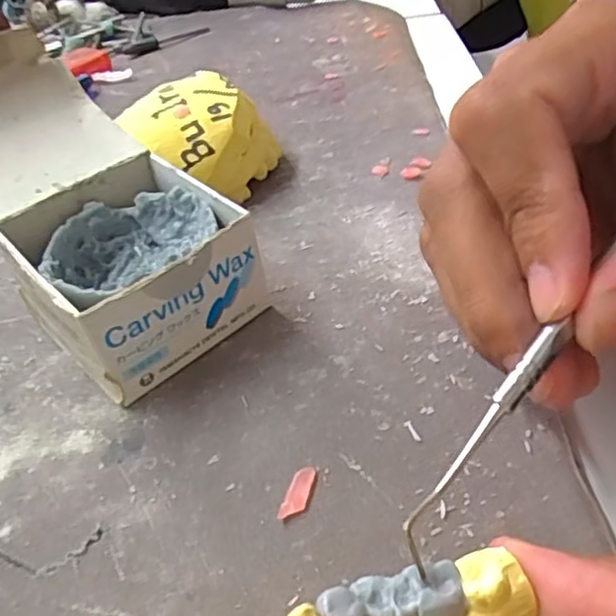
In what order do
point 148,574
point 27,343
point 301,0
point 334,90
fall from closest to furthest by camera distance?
point 148,574, point 27,343, point 334,90, point 301,0

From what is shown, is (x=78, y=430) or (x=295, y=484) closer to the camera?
(x=295, y=484)

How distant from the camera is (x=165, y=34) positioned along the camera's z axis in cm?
39.1

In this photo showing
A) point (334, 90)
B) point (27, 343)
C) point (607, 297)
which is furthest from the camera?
point (334, 90)

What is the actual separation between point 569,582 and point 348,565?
0.158 feet

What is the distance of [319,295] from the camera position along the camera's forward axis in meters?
0.21

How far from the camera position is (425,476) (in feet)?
0.51

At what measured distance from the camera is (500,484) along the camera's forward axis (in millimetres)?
152

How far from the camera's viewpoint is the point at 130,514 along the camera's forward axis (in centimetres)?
15.8

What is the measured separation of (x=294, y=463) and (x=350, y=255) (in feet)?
0.27

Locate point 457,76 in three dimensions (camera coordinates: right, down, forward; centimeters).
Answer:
(9.8, -15.0, 42.3)

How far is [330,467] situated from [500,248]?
0.07 meters

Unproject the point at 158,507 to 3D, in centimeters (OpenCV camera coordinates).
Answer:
(-3.5, 4.8, 15.9)

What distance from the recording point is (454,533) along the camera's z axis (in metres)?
0.14

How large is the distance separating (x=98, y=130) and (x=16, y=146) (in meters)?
0.03

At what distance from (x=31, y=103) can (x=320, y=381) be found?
131mm

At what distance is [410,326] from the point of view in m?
0.19

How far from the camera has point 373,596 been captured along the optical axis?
0.366 ft

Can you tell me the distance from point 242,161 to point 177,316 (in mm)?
83

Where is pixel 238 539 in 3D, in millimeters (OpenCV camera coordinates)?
(-16, 53, 150)

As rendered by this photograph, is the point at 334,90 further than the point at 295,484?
Yes

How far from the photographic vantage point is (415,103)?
0.29m

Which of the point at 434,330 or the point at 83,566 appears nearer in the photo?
the point at 83,566
